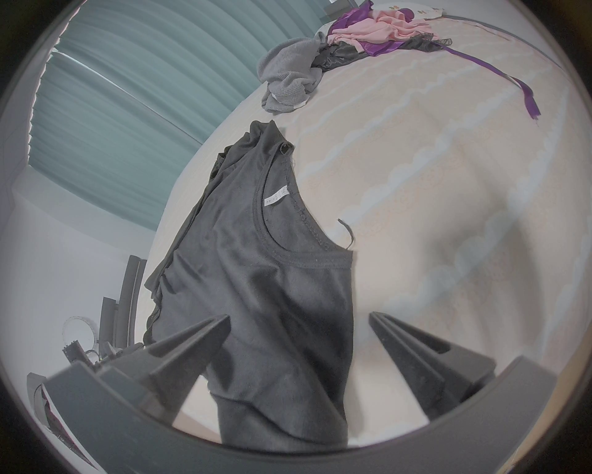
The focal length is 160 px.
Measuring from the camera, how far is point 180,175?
1.14 metres

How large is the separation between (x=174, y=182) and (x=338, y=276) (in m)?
2.11

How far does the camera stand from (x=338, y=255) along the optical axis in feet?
0.37

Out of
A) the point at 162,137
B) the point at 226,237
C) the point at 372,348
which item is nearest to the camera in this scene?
the point at 372,348

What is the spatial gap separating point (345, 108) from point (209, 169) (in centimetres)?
44.7

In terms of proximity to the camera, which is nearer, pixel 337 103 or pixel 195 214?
pixel 337 103

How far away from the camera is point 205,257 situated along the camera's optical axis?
0.23m

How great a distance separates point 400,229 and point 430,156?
0.07 meters

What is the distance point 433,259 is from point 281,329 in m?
0.12

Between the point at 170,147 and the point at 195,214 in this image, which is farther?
the point at 170,147

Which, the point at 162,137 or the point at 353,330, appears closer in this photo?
the point at 353,330

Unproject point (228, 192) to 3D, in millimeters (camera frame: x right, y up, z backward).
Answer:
(-117, 76, -258)

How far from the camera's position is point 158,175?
4.542 feet

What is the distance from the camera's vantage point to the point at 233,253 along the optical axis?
0.19 metres

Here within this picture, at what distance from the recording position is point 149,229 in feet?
6.37

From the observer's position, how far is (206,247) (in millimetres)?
242

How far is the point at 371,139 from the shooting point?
13.8 cm

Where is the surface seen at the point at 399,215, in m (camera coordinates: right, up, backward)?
(0.074, 0.015, -0.102)

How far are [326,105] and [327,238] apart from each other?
231 millimetres

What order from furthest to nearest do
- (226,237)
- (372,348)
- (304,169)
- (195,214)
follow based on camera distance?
(195,214) > (226,237) > (304,169) > (372,348)

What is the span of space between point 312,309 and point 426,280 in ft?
0.26

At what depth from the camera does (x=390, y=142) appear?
12.4cm

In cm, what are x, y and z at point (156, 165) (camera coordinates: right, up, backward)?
(-150.1, 76.7, -128.5)
